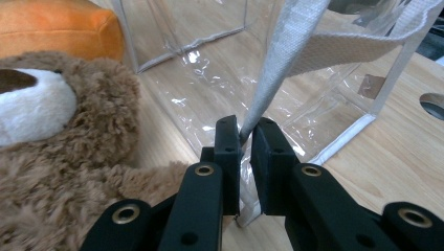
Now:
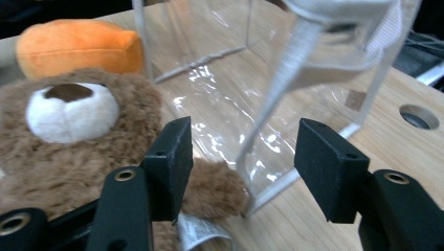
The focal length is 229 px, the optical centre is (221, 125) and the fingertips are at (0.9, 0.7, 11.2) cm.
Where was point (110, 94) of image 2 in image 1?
[64, 83]
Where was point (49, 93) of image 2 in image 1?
out of view
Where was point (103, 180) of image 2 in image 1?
[43, 195]
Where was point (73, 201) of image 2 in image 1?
out of view
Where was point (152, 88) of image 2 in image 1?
[127, 75]
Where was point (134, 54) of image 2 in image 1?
[111, 37]
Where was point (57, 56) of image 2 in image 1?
[14, 39]
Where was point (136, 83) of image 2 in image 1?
[108, 69]
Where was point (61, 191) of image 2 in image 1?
out of view
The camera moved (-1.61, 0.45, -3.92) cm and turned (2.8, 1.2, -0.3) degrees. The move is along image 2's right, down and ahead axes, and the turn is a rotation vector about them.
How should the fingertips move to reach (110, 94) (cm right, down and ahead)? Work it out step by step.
In image 1: (64, 83)
Lens distortion: small
With the camera's turn undone = (64, 83) rotated by (-2.8, -1.2, 0.3) degrees = (58, 93)
Parallax in x = 58 - 110 = -52 px
Pixels from centre = 58 - 221 = -163 px
Depth = (focal length · move right - pixels from centre · move ahead) / parallax = (229 · (-1.61) - (-163) · (-3.92)) / (-52) = (-368.69 - 638.96) / (-52) = -1007.65 / (-52) = 19.4 cm
Right of the camera = (x - centre x) · depth / focal length = (110 - 221) · 19.4 / 229 = -9.4 cm
Down from the camera = (y - centre y) · depth / focal length = (94 - 125) · 19.4 / 229 = -2.6 cm
Offset = (right, down, depth) - fingertips = (-9.4, -2.6, 19.4) - (0.9, 0.7, 11.2) = (-10.3, -3.3, 8.2) cm
Between the fingers? no
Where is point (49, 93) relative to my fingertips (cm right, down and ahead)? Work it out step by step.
In image 1: out of view, so can't triangulate
Estimated depth ≈ 17.0 cm
Right of the camera = (x - centre x) · depth / focal length = (49 - 221) · 17.0 / 229 = -12.8 cm
Down from the camera = (y - centre y) · depth / focal length = (93 - 125) · 17.0 / 229 = -2.4 cm
Offset = (right, down, depth) - fingertips = (-12.8, -2.4, 17.0) - (0.9, 0.7, 11.2) = (-13.7, -3.1, 5.8) cm
Between the fingers? no
